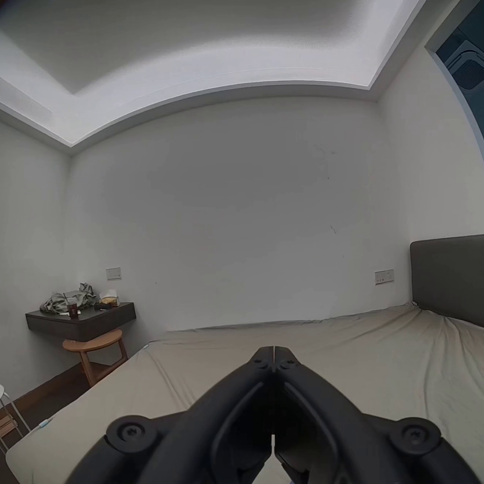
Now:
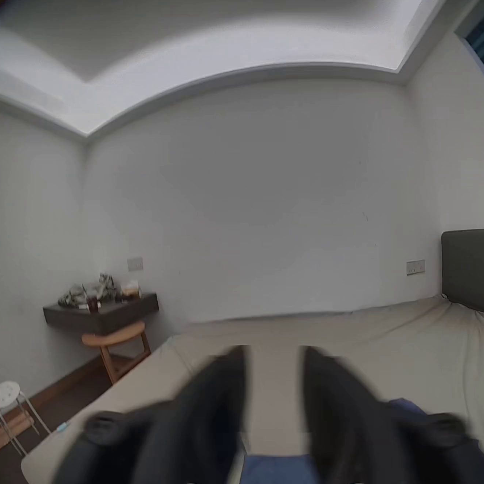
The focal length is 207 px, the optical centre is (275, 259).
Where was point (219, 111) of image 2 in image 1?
[197, 127]
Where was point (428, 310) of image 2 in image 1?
[397, 317]
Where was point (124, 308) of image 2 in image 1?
[103, 316]
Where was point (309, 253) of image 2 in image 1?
[278, 265]
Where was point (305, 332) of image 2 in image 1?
[272, 339]
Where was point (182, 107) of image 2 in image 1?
[163, 122]
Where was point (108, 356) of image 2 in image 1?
[87, 361]
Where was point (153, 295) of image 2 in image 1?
[131, 304]
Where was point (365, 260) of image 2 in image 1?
[334, 271]
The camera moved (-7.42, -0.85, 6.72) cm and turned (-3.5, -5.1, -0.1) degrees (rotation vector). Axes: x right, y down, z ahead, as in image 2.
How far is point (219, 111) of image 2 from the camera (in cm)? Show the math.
Same point in image 1: (197, 127)
Lens distortion: too large to triangulate
Depth ≈ 133.3 cm
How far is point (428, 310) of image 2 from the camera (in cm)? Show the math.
Same point in image 1: (397, 317)
Lens distortion: too large to triangulate
Depth ≈ 110.3 cm
